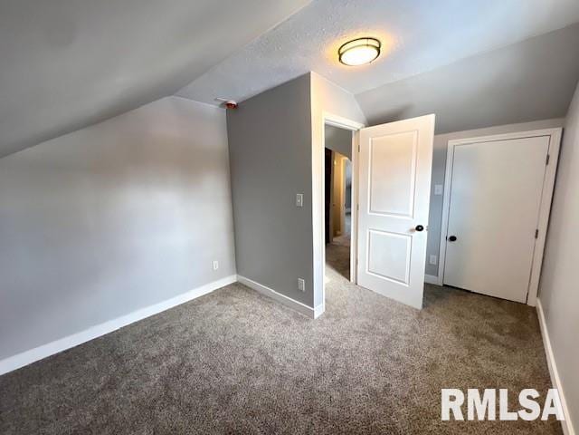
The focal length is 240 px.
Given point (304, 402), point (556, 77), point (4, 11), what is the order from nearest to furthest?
point (4, 11), point (304, 402), point (556, 77)

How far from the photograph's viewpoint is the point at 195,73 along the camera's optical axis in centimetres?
190

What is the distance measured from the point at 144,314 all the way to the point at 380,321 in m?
2.36

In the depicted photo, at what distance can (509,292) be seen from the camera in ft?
8.41

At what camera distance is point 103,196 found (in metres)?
2.09

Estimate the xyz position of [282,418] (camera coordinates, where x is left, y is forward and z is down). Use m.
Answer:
(0.04, 1.37, 1.16)

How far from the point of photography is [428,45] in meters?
1.67

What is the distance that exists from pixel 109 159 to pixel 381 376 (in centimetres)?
281

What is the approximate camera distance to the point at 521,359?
1.74m

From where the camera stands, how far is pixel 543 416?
1343 mm

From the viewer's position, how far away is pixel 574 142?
5.75 ft

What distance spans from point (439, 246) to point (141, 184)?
136 inches

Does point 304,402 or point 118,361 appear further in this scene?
point 118,361

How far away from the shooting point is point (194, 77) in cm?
199

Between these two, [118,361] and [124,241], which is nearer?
[118,361]

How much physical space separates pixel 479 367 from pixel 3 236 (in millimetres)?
3559

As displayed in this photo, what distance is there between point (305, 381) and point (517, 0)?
2563 millimetres

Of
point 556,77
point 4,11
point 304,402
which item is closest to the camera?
point 4,11

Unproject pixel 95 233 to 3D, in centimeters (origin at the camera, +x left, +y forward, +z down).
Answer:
(171, 207, 14)

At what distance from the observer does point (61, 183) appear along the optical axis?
6.24 ft

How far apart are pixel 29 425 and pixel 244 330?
1.38 meters

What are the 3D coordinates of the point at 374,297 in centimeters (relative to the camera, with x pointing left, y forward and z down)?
(-98, 269, 92)

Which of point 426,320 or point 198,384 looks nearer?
point 198,384
